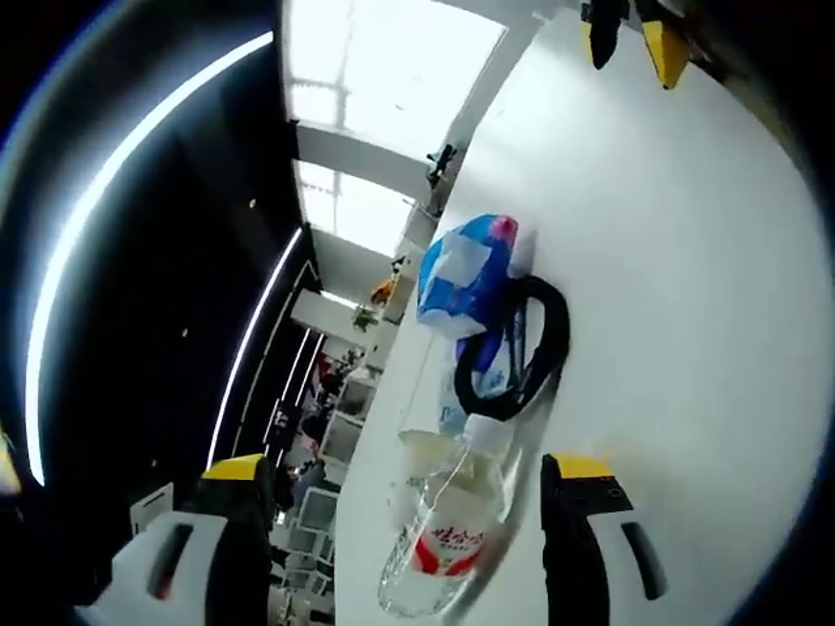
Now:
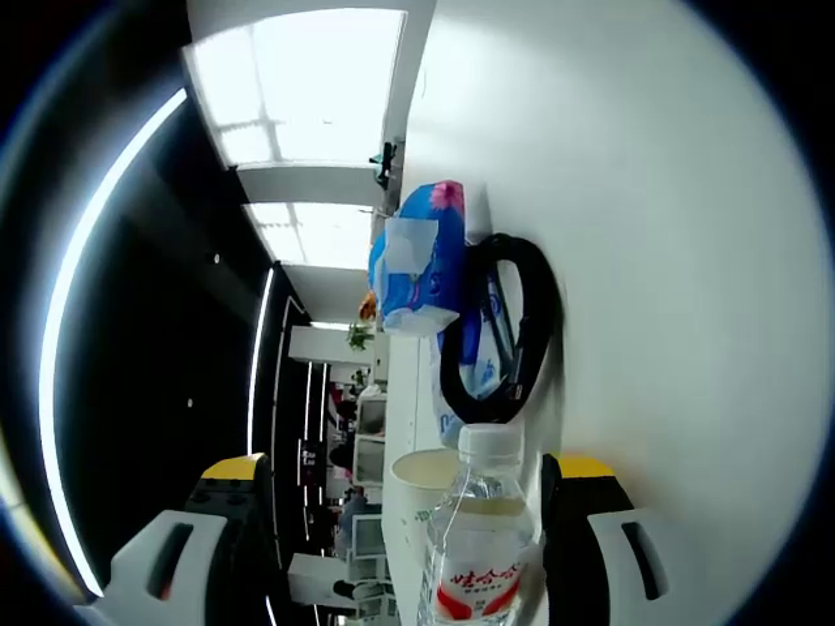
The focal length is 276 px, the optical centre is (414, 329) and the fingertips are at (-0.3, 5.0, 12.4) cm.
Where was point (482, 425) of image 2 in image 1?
[486, 418]
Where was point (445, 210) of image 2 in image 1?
[499, 241]
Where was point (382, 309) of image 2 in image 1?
[423, 305]
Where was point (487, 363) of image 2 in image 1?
[498, 373]
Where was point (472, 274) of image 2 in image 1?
[505, 301]
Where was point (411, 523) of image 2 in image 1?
[400, 486]
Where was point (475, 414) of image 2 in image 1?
[478, 410]
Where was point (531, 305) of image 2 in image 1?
[546, 339]
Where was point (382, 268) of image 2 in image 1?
[435, 272]
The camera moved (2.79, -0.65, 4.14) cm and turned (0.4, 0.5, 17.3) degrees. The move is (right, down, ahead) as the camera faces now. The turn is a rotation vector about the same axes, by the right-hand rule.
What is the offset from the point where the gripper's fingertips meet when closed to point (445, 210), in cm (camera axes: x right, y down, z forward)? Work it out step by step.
Match in image 1: (499, 241)
Lens distortion: too large to triangulate
Depth by eye ≈ 23.1 cm
Right of the camera ≈ 2.8 cm
Down from the camera ≈ -10.7 cm
Offset = (right, down, depth) - fingertips = (2.8, -10.7, 23.1) - (-0.3, 5.0, 12.4) = (3.1, -15.7, 10.7) cm
Between the fingers? no
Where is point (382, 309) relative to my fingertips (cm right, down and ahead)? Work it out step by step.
Match in image 1: (423, 305)
Lens distortion: small
Without the rotation = (423, 305) rotated by (-0.4, -0.5, -17.3) degrees = (413, 306)
Disparity in x = 413 - 382 = 31 px
Pixels from centre = 413 - 414 = -1 px
Depth = (focal length × move right - pixels from centre × move ahead) / disparity = (276 × 2.79 - (-1) × 4.14) / 31 = (770.04 - (-4.14)) / 31 = 774.18 / 31 = 25.0 cm
Right of the camera = (x - centre x) × depth / focal length = (382 - 414) × 25.0 / 276 = -2.9 cm
Down from the camera = (y - centre y) × depth / focal length = (309 - 329) × 25.0 / 276 = -1.8 cm
Offset = (right, down, depth) - fingertips = (-2.9, -1.8, 25.0) - (-0.3, 5.0, 12.4) = (-2.6, -6.8, 12.6) cm
Between the fingers? no
